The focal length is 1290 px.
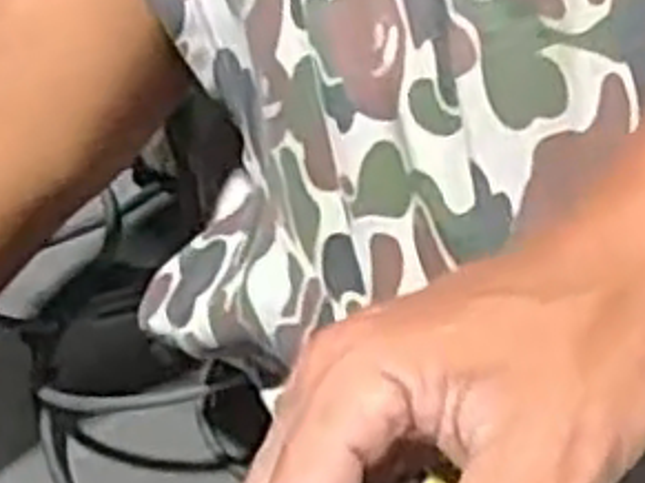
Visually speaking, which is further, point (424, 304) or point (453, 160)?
point (453, 160)

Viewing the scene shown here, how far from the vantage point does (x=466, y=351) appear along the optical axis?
0.31 meters

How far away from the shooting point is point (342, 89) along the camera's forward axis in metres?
0.43

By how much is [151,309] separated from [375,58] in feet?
0.73

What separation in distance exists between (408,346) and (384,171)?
0.13 metres

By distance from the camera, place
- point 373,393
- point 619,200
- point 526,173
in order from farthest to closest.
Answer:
point 526,173
point 619,200
point 373,393

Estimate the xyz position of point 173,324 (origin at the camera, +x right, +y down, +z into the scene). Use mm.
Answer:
(-69, 38, 595)

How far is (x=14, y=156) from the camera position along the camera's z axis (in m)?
0.54

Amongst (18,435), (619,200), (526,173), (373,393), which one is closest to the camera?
(373,393)

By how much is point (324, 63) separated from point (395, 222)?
6.0 centimetres

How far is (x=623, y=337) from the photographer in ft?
1.03

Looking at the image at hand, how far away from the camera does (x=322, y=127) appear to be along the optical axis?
1.499ft

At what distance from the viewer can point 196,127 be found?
0.63 metres

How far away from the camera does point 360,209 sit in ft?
1.41

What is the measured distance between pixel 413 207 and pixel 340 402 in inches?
5.08

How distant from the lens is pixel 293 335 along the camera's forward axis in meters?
0.50

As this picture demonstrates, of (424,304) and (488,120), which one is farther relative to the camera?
(488,120)

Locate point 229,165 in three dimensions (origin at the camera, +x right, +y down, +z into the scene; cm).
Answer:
(-4.5, -3.7, 62.9)

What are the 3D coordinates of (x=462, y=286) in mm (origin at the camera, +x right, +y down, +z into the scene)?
(34, 11, 324)

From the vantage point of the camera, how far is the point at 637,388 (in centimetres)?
30.8

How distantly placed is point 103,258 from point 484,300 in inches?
18.94

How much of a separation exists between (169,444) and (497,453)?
443 millimetres

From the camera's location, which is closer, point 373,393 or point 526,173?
point 373,393
